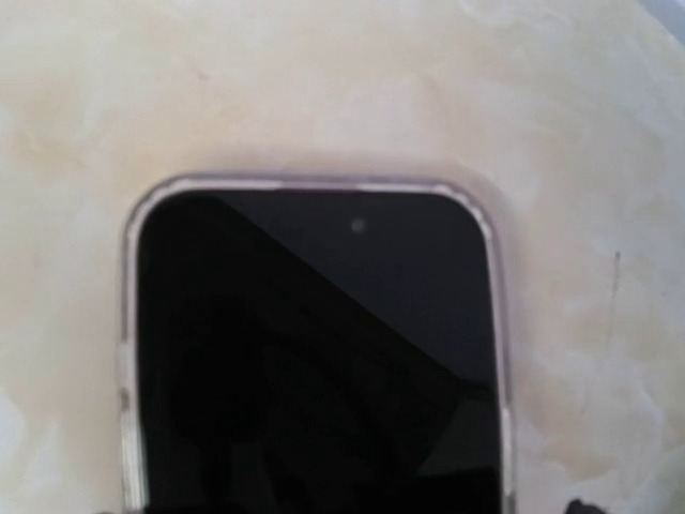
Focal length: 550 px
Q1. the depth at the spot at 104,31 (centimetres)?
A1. 11.3 centimetres.

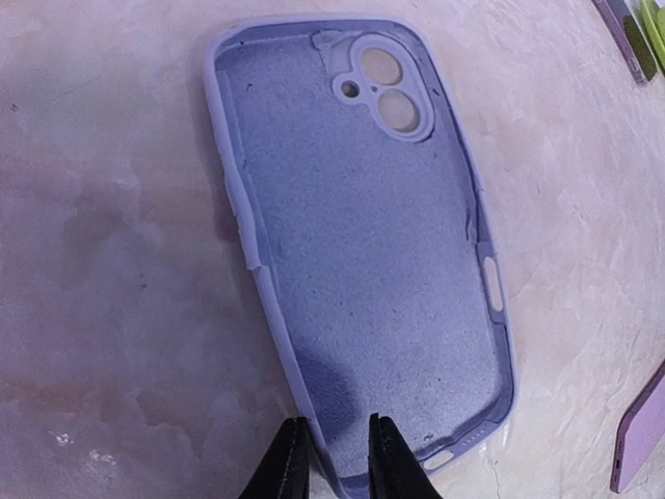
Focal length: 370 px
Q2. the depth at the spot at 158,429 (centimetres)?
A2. 8.6 centimetres.

